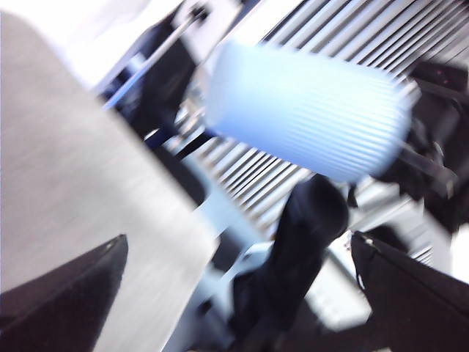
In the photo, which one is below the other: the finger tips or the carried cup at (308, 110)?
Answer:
The finger tips appear below the carried cup at (308, 110) in the photo.
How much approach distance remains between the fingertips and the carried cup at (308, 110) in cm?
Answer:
9.2 cm along the approach axis.
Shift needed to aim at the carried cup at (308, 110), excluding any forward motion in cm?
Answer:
Jog 4.2 cm right and 3.8 cm up.
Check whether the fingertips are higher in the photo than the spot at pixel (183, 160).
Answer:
No.
